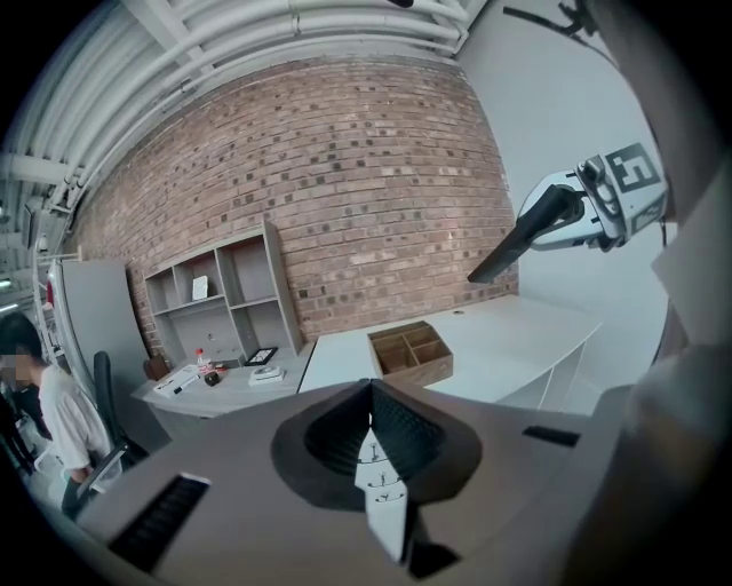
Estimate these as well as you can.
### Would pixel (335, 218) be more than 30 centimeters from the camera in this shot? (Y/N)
Y.

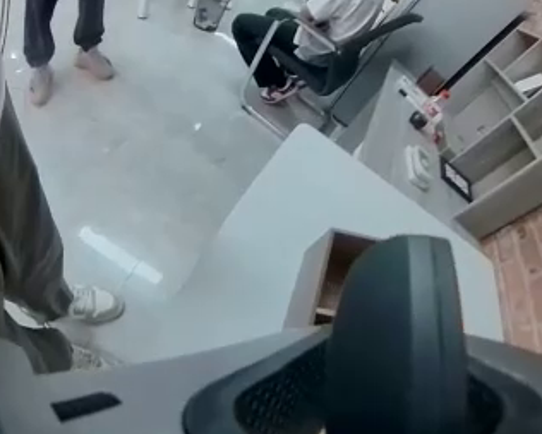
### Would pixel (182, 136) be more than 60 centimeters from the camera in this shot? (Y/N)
Y.

